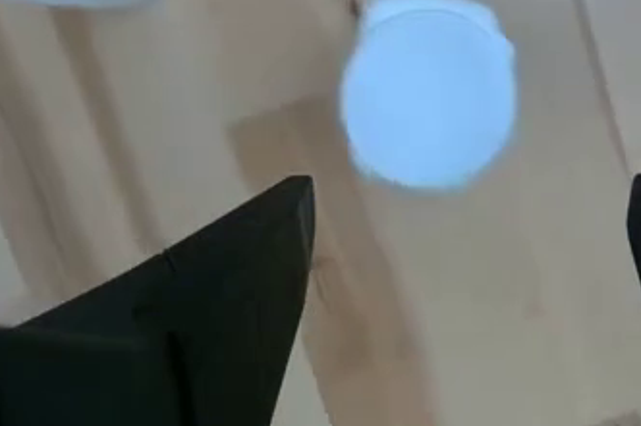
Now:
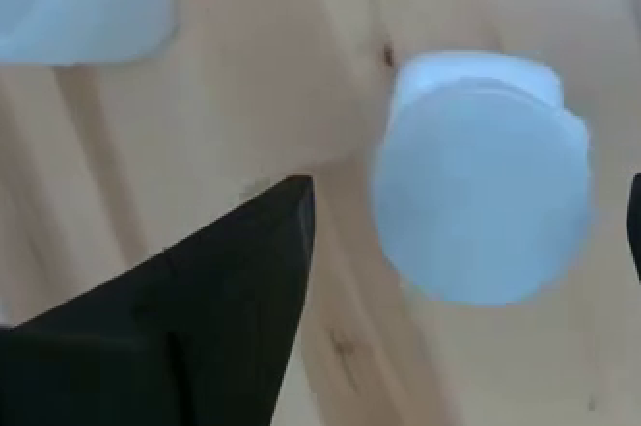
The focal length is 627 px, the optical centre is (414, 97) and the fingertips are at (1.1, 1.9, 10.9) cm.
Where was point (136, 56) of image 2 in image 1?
[128, 4]
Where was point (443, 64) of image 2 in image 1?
[399, 0]
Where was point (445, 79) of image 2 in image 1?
[401, 10]
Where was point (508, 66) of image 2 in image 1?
[454, 2]
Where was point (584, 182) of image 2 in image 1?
[511, 89]
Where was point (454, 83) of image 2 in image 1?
[409, 11]
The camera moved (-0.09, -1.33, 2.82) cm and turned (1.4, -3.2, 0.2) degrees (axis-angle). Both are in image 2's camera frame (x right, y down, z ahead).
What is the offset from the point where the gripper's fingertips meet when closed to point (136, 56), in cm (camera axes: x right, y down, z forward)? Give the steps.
In image 1: (128, 4)
Lens distortion: small
Corrected for the turn = (128, 4) rotated by (-1.4, 3.2, -0.2) degrees = (170, 22)
Parallax in x = 170 − 136 = 34 px
Pixels from centre = 170 − 414 = -244 px
Depth = (focal length × move right − pixels from centre × move ahead) / parallax = (627 × (-0.09) − (-244) × 2.82) / 34 = (-56.43 − (-688.08)) / 34 = 631.65 / 34 = 18.6 cm
Right of the camera = (x − centre x) × depth / focal length = (136 − 414) × 18.6 / 627 = -8.2 cm
Down from the camera = (y − centre y) × depth / focal length = (56 − 97) × 18.6 / 627 = -1.2 cm
From the fingertips = (right, down, depth) − fingertips = (-8.2, -1.2, 18.6) − (1.1, 1.9, 10.9) = (-9.3, -3.1, 7.7) cm
Between the fingers? no
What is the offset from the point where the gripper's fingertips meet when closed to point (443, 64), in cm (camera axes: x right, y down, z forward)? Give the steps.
In image 1: (399, 0)
Lens distortion: small
Corrected for the turn = (399, 0) rotated by (-1.4, 3.2, -0.2) degrees = (434, 16)
Parallax in y = 16 − 64 = -48 px
Pixels from centre = 16 − 97 = -81 px
Depth = (focal length × move down − pixels from centre × move ahead) / parallax = (627 × (-1.33) − (-81) × 2.82) / (-48) = (-833.91 − (-228.42)) / (-48) = -605.49 / (-48) = 12.6 cm
Right of the camera = (x − centre x) × depth / focal length = (443 − 414) × 12.6 / 627 = 0.6 cm
Down from the camera = (y − centre y) × depth / focal length = (64 − 97) × 12.6 / 627 = -0.7 cm
From the fingertips = (right, down, depth) − fingertips = (0.6, -0.7, 12.6) − (1.1, 1.9, 10.9) = (-0.5, -2.6, 1.7) cm
Between the fingers? no
